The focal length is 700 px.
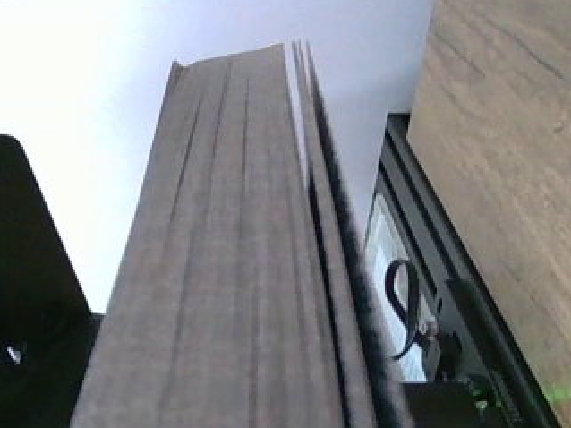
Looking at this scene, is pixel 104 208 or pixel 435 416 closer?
pixel 435 416

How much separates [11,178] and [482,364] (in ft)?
0.93

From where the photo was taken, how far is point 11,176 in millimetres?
134

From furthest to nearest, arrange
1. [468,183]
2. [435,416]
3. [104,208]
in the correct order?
[104,208]
[468,183]
[435,416]

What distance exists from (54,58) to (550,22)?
1.205 ft

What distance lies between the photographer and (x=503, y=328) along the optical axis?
1.166ft

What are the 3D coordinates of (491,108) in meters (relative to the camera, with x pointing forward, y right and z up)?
(0.381, 0.109, 0.055)

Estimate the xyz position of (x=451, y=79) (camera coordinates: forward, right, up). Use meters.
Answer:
(0.441, 0.102, 0.082)

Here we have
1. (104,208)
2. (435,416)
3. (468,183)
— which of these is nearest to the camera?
(435,416)

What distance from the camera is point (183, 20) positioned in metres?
0.53

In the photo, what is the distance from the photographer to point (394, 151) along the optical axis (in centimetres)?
56.7

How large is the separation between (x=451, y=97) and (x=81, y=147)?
0.31 meters

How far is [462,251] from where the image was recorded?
1.375ft

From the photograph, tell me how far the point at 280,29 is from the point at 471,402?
32.4cm

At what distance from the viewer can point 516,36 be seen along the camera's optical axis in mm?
355

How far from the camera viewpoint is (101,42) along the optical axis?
0.54 metres

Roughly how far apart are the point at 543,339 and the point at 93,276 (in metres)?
0.45

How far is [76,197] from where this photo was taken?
0.61 metres

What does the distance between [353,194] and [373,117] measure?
76mm

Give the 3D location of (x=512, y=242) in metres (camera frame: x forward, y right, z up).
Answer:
(0.350, 0.112, -0.015)

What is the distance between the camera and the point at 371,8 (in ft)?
1.78
